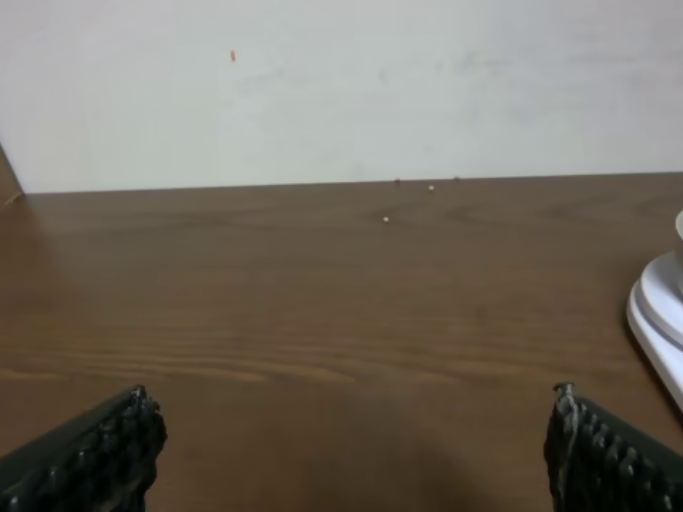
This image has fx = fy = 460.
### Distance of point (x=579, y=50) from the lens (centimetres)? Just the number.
50.9

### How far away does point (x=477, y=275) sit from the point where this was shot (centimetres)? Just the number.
40.8

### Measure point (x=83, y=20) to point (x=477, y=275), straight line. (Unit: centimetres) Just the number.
53.7

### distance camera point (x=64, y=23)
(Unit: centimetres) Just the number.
55.6

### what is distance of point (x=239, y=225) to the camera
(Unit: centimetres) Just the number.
53.0

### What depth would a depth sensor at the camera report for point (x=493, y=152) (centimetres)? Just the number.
58.1

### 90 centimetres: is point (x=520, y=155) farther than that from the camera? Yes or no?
no

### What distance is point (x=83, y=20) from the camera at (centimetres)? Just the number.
55.1

